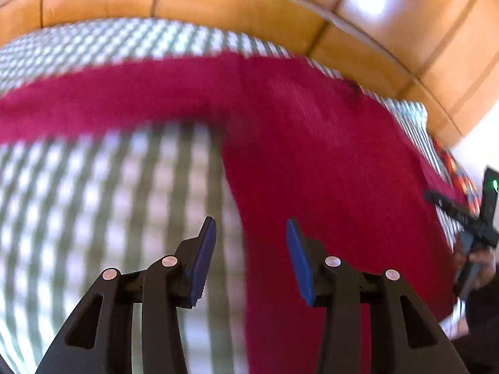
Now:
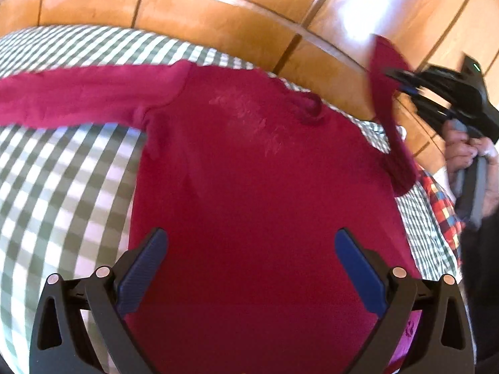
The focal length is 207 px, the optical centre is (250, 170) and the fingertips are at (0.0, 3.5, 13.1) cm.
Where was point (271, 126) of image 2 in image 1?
[326, 116]
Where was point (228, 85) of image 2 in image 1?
[279, 76]
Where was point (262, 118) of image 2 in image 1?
[316, 107]
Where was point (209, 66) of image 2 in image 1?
[254, 55]
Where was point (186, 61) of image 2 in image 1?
[229, 50]
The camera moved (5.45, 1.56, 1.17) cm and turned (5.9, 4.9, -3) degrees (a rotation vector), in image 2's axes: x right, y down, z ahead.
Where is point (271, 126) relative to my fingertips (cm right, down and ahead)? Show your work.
Match in image 1: (326, 116)
Lens distortion: too large to triangulate
Depth ~ 26.1 cm
Right of the camera ~ 2.6 cm
Down from the camera ~ -5.7 cm
From the fingertips = (right, down, depth) - fingertips = (2.6, -5.7, 26.1) - (0.0, 3.5, 13.1) = (2.6, -9.2, 13.0) cm
Would closing now pinch that exact spot? no
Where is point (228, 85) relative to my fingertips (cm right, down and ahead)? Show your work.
Match in image 1: (279, 76)
Lens distortion: too large to triangulate
Depth ~ 27.3 cm
Right of the camera ~ -3.1 cm
Down from the camera ~ -12.0 cm
From the fingertips = (right, down, depth) - fingertips = (-3.1, -12.0, 27.3) - (0.0, 3.5, 13.1) = (-3.1, -15.5, 14.2) cm
Would closing now pinch that exact spot? no
